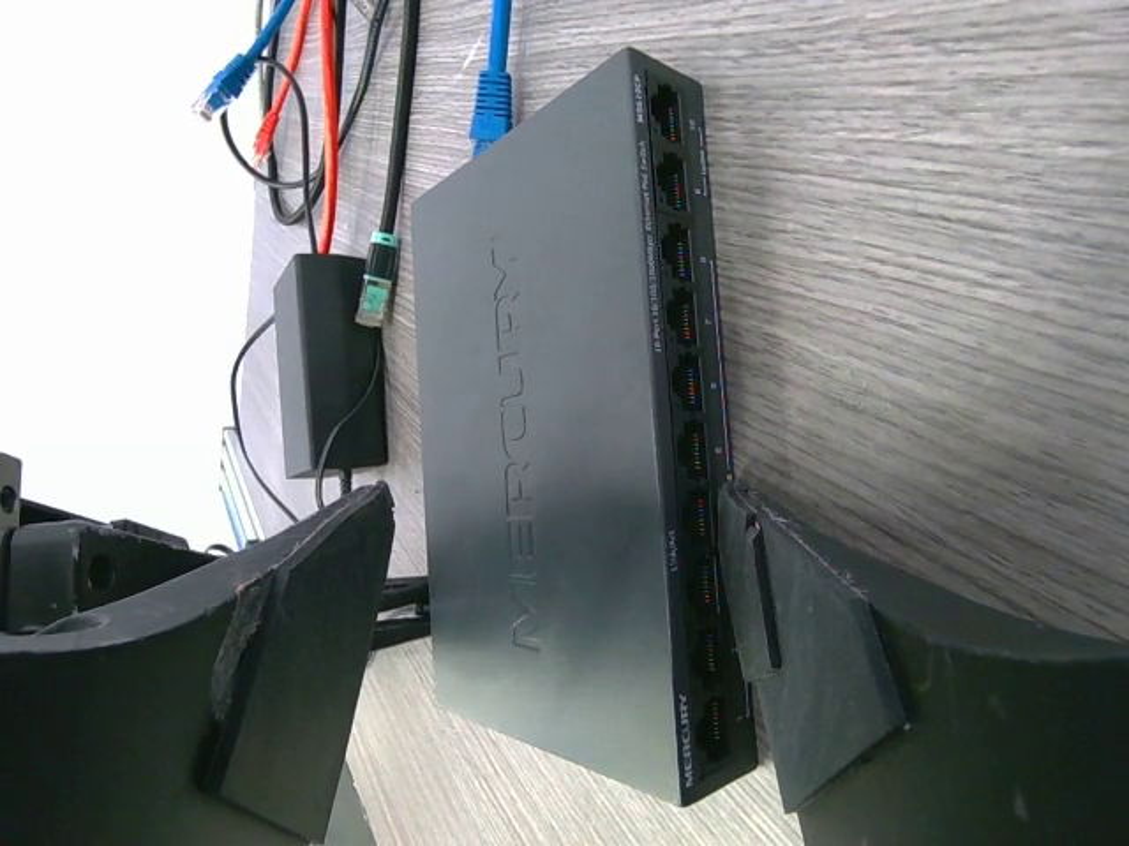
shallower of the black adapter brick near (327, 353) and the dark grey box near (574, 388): The dark grey box.
